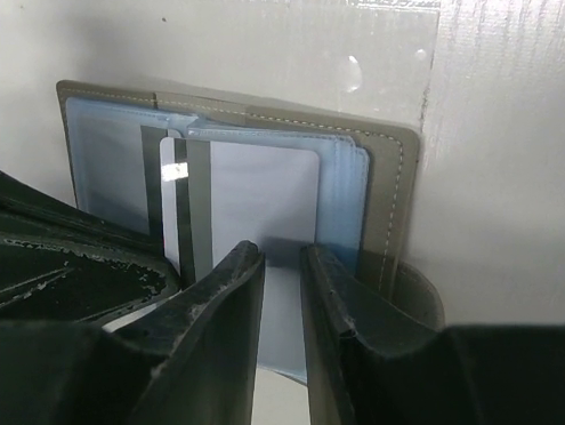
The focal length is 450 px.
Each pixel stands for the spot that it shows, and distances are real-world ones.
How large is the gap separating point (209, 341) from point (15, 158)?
0.850 ft

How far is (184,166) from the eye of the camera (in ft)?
0.557

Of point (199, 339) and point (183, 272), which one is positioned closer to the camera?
point (199, 339)

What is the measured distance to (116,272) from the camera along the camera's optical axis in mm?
170

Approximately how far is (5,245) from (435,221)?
14.2cm

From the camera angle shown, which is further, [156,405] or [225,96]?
[225,96]

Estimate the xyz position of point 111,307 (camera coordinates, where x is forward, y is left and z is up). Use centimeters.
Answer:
(17.4, 6.6, -3.6)

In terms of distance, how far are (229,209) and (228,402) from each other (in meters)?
0.095

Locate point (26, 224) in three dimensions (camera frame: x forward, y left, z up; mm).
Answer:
(156, 88, -4)

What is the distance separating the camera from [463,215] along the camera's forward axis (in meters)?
0.125

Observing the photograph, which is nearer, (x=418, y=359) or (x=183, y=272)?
(x=418, y=359)

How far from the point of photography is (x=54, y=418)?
0.098 ft

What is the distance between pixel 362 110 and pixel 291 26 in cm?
3.6

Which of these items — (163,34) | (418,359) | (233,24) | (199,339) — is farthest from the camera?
(163,34)

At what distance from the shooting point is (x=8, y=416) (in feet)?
0.099

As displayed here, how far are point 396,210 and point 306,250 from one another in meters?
0.030

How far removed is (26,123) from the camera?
25.5 centimetres

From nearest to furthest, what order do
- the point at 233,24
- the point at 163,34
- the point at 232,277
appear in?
the point at 232,277 → the point at 233,24 → the point at 163,34

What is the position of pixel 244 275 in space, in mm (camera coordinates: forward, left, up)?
(108, 9, -15)

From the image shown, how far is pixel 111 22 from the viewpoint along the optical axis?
0.191 m

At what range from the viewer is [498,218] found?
120 millimetres

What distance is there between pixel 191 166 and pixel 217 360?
0.378 feet

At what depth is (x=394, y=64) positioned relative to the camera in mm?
126
